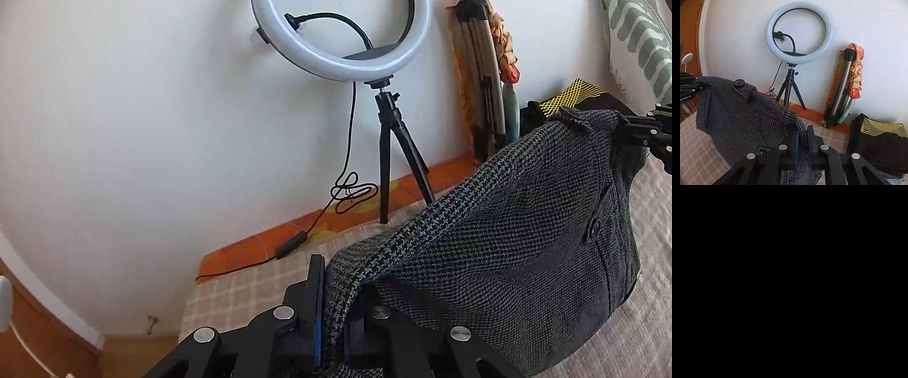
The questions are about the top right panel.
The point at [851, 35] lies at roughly 10.7 in from the camera.
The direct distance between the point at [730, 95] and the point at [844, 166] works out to 6.5 in.
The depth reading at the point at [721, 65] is 30.9 in.
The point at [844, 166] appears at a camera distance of 2.2 in.
